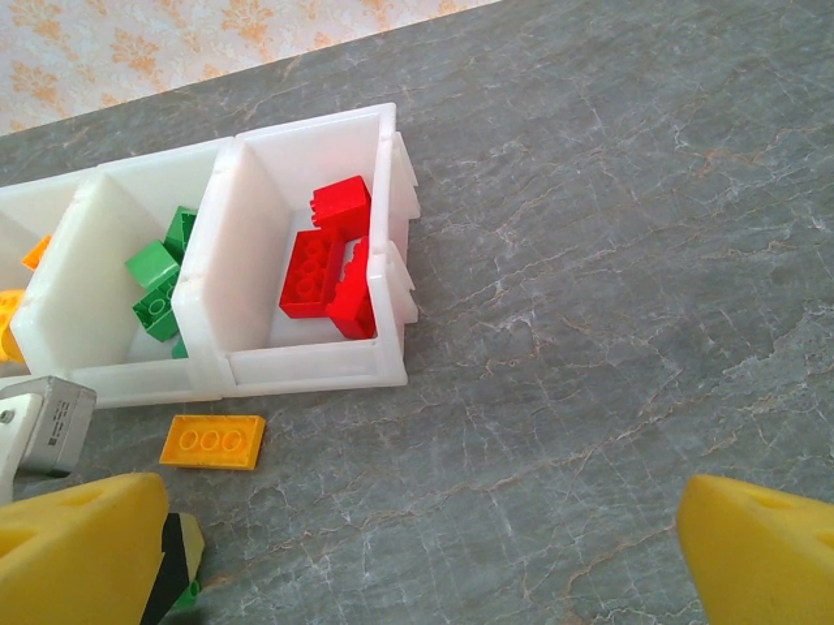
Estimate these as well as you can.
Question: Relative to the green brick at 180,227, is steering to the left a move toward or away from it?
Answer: toward

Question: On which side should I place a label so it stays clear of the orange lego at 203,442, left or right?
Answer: right

